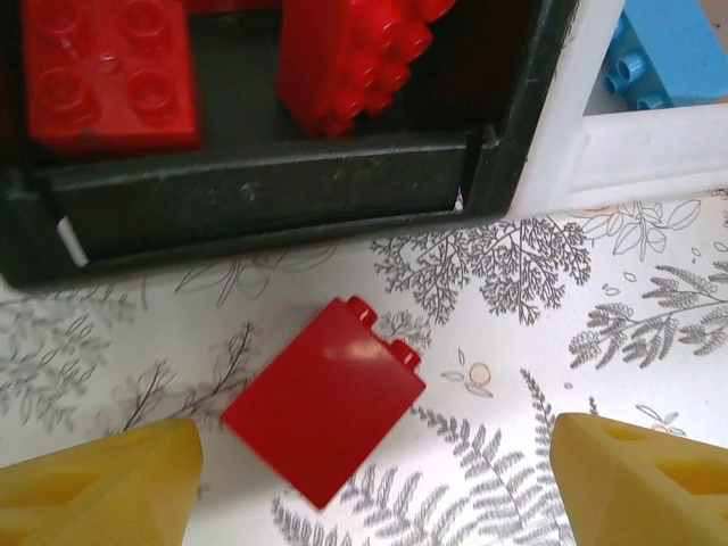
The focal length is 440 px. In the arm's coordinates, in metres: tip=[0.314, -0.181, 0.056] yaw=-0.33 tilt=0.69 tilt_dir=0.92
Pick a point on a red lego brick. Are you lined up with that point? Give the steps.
Red lego brick: pixel (324, 400)
Where the gripper would land if lowered straight down: (365, 429)
Gap right in the picture ≈ -0.010 m
Gap up in the picture ≈ 0.006 m
Picture right, in the arm's axes = (cos(yaw), sin(yaw)) = (cos(-0.33), sin(-0.33)) = (0.946, -0.324)
Picture up, in the arm's axes = (-sin(yaw), cos(yaw)) = (0.324, 0.946)
Move = gap right × picture right + gap up × picture up = -0.010 × (0.946, -0.324) + 0.006 × (0.324, 0.946) = (-0.008, 0.009) m
Target = tip + move = (0.314, -0.181) + (-0.008, 0.009) = (0.306, -0.172) m
Distance to move = √((-0.008)² + 0.009²) = 0.012 m
Lined up (within 0.02 m)? 0.012 < 0.02, so yes
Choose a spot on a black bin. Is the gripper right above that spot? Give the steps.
Black bin: pixel (273, 205)
Where the gripper would land if lowered straight down: (365, 429)
Gap right in the picture ≈ -0.023 m
Gap up in the picture ≈ 0.050 m
Picture right, in the arm's axes = (cos(yaw), sin(yaw)) = (cos(-0.33), sin(-0.33)) = (0.946, -0.324)
Picture up, in the arm's axes = (-sin(yaw), cos(yaw)) = (0.324, 0.946)
Move = gap right × picture right + gap up × picture up = -0.023 × (0.946, -0.324) + 0.050 × (0.324, 0.946) = (-0.006, 0.055) m
Target = tip + move = (0.314, -0.181) + (-0.006, 0.055) = (0.308, -0.126) m
Distance to move = √((-0.006)² + 0.055²) = 0.055 m
Lined up (within 0.02 m)? 0.055 ≥ 0.02, so no
